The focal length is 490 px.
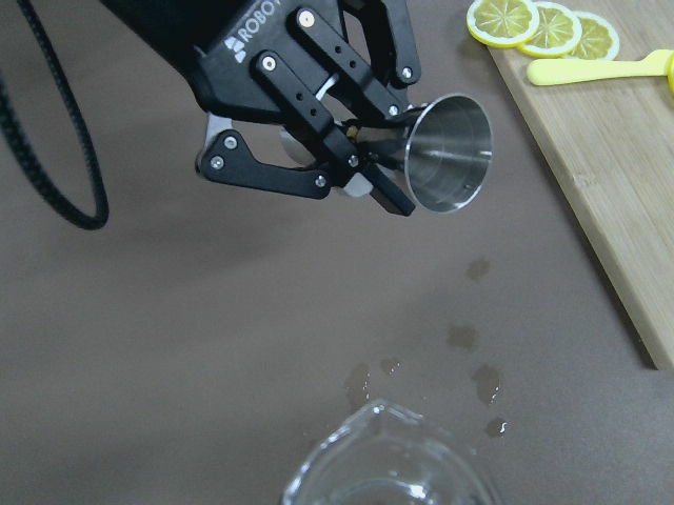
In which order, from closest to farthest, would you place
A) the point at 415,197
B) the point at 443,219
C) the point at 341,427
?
the point at 415,197 → the point at 341,427 → the point at 443,219

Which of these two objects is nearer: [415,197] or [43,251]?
[415,197]

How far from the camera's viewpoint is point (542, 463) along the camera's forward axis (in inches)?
12.39

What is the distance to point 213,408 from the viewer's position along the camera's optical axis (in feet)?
1.058

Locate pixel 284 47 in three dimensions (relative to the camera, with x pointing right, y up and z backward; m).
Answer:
(-0.020, 0.077, -0.185)

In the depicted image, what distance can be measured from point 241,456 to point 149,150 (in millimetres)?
240

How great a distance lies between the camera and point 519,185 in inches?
15.00

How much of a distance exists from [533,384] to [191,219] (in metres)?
0.271

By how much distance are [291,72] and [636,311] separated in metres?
0.294

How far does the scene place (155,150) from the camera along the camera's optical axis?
1.263 feet

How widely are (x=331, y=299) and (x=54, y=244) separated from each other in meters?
0.208

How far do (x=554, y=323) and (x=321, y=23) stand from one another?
26.5 cm

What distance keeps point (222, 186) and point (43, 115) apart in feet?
0.533

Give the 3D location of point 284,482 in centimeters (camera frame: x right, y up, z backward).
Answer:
(-3.4, -14.7, -30.9)

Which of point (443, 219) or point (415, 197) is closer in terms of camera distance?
point (415, 197)

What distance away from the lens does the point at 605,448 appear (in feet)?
1.044

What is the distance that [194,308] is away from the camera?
1.129ft

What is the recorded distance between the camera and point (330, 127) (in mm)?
200

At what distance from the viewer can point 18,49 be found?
1.360 ft

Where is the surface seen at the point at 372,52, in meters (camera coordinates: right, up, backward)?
(0.015, 0.089, -0.217)

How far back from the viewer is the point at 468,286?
35.3cm

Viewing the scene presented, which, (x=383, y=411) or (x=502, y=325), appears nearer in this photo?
(x=383, y=411)

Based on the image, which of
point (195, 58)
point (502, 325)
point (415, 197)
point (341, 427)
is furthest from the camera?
point (502, 325)
